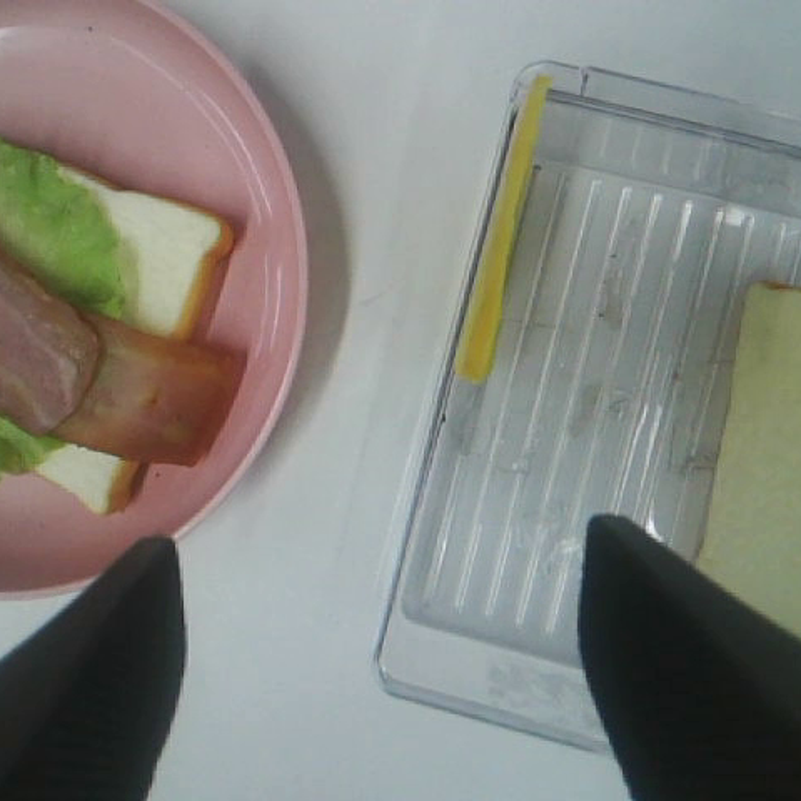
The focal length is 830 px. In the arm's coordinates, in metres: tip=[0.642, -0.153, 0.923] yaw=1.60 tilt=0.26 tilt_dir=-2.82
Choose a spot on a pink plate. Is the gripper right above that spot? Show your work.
Pink plate: pixel (115, 87)
Going straight down, the gripper lands at: (392, 397)
Offset right in the image ~ -0.099 m
Offset up in the image ~ 0.109 m
Image right, in the arm's axes = (cos(yaw), sin(yaw)) = (cos(1.60), sin(1.60)) = (-0.029, 1.000)
Image up, in the arm's axes = (-sin(yaw), cos(yaw)) = (-1.000, -0.029)
Move = offset right * image right + offset up * image up = -0.099 * (-0.029, 1.000) + 0.109 * (-1.000, -0.029) = (-0.106, -0.102) m
Goal = tip + move = (0.642, -0.153) + (-0.106, -0.102) = (0.536, -0.255) m
Length of the move = sqrt((-0.106)**2 + (-0.102)**2) = 0.147 m
Lined up (within 0.02 m)? 0.147 >= 0.02, so no
